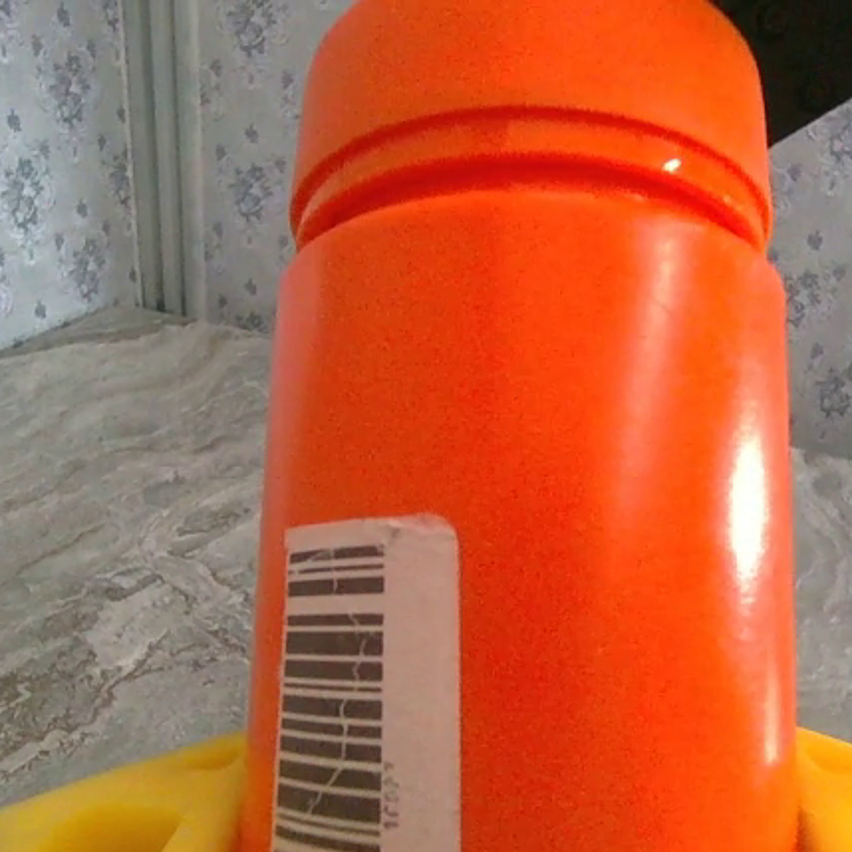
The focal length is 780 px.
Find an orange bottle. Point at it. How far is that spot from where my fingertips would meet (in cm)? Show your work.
Where the fingertips would meet: at (515, 771), depth ~ 9.3 cm
Orange bottle: at (523, 729), depth ~ 5.4 cm
Ahead = object depth - fingertip depth = 5.4 - 9.3 = -3.9 cm
Right of the fingertips ~ 0.0 cm
Down from the fingertips ~ -1.8 cm
Distance = sqrt(ahead**2 + right**2 + down**2) = sqrt((-3.9)**2 + 0.0**2 + (-1.8)**2) = 4.3 cm
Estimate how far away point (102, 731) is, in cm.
27.9
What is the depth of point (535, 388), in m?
0.057
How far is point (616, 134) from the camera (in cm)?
6.2
